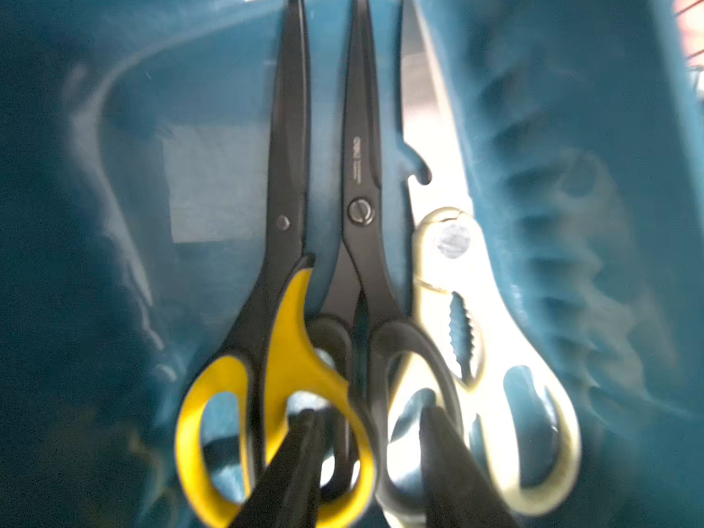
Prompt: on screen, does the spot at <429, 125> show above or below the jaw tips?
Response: Above

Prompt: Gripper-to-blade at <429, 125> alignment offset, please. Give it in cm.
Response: Right: 2 cm and up: 7 cm

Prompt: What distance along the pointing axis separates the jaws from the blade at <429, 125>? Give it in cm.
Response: 6 cm

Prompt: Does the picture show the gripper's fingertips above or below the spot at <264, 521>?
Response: Above

